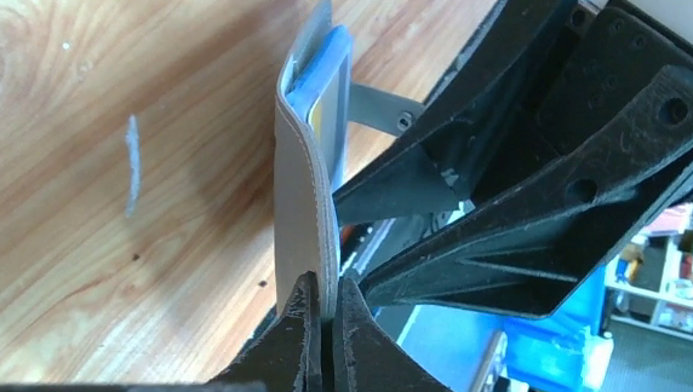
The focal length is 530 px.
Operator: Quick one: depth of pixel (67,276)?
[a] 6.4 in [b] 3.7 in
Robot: [a] 6.4 in
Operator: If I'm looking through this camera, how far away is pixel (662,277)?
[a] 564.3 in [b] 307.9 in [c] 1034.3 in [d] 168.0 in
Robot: [d] 168.0 in
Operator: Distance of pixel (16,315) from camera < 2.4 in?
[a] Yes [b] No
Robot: [b] No
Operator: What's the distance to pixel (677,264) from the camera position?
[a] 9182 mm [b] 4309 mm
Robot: [b] 4309 mm
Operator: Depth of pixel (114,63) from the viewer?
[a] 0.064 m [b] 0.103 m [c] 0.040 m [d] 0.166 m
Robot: [d] 0.166 m
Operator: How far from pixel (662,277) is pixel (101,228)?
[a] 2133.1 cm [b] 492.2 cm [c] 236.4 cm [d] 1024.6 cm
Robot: [b] 492.2 cm
